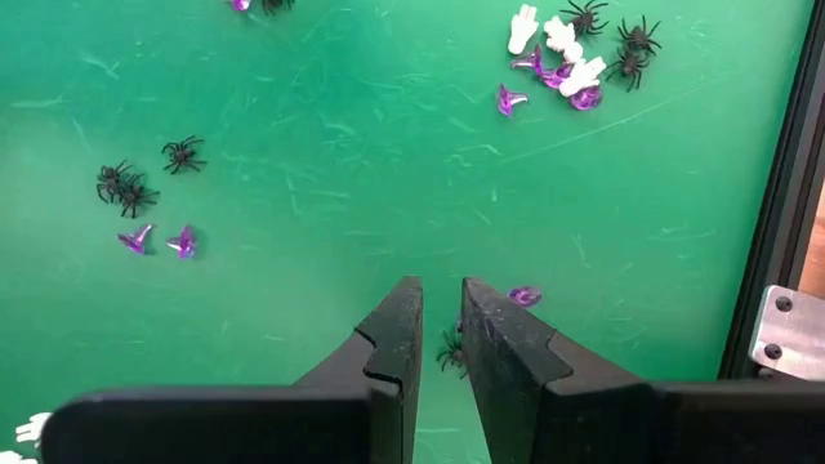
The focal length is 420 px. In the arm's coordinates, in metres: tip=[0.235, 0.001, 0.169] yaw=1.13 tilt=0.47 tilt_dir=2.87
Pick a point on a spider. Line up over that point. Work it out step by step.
Spider: pixel (182, 152)
Spot straight below the gripper: (446, 283)
Error right in the picture: about -0.195 m
Error up in the picture: about 0.096 m
Picture right, in the arm's axes = (cos(yaw), sin(yaw)) = (cos(1.13), sin(1.13)) = (0.427, 0.904)
Picture up, in the arm's axes = (-sin(yaw), cos(yaw)) = (-0.904, 0.427)
Move = error right * picture right + error up * picture up = -0.195 * (0.427, 0.904) + 0.096 * (-0.904, 0.427) = (-0.170, -0.135) m
New position = tip + move = (0.235, 0.001) + (-0.170, -0.135) = (0.065, -0.134) m
Length of the move = sqrt((-0.170)^2 + (-0.135)^2) = 0.217 m
Lined up to begin with (within 0.02 m)? 0.217 >= 0.02, so no
